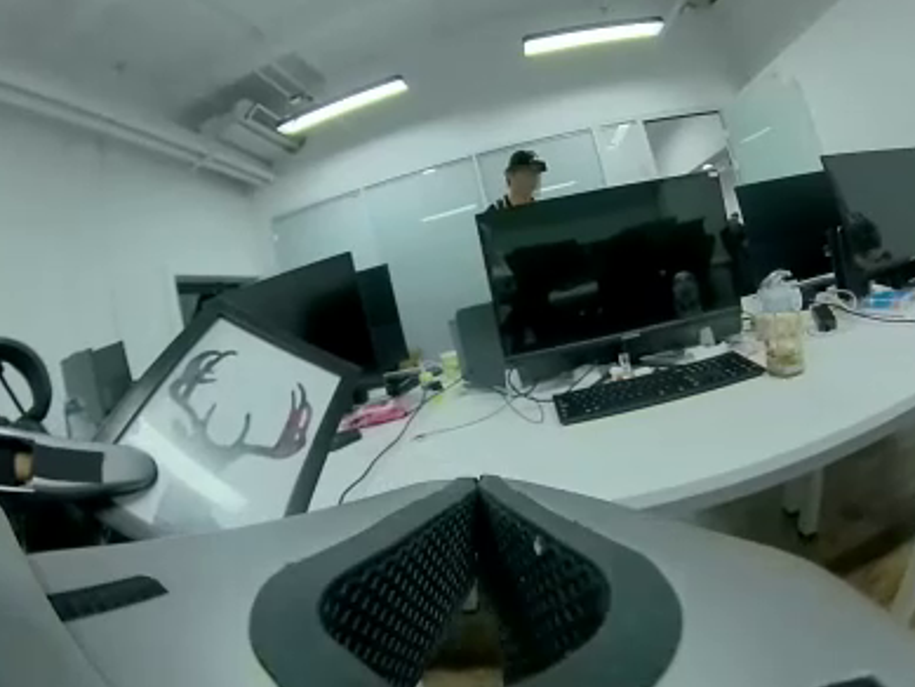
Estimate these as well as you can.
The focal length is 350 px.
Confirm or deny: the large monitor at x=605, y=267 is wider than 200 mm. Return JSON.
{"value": true}
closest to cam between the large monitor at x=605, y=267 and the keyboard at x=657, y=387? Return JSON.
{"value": "keyboard"}
